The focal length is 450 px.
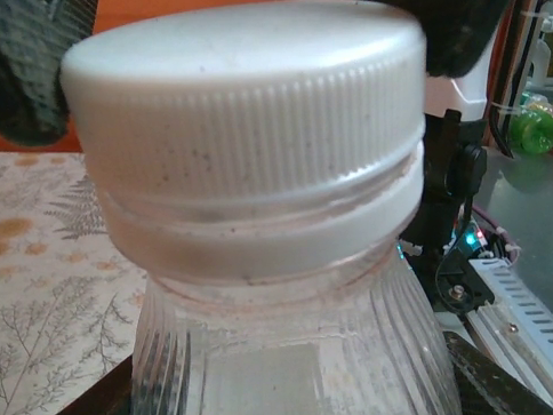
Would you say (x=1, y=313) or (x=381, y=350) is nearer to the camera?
(x=381, y=350)

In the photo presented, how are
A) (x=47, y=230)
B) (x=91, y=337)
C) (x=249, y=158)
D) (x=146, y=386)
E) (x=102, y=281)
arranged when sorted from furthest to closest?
(x=47, y=230), (x=102, y=281), (x=91, y=337), (x=146, y=386), (x=249, y=158)

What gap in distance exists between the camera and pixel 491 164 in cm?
67.6

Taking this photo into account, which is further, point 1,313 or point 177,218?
point 1,313

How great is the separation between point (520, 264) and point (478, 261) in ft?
0.151

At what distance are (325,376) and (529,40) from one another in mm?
702

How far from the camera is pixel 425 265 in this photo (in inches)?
16.45

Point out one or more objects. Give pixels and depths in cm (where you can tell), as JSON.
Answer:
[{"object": "white cap", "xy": [247, 87], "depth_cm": 5.2}, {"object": "clear bottle", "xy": [298, 384]}]

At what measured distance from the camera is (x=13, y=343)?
0.336 metres

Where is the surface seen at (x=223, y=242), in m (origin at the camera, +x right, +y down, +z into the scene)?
(-0.007, 0.005, 0.062)

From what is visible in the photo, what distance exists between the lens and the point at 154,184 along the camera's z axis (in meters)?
0.060

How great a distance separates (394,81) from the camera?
2.28 inches

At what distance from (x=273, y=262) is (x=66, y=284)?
385 millimetres

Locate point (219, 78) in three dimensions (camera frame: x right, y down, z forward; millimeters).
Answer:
(-7, -15, 52)

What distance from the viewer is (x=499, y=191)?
59.4 centimetres

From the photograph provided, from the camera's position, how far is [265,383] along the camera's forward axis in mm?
69

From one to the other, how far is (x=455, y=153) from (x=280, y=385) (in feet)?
1.114

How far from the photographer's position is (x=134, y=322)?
358mm
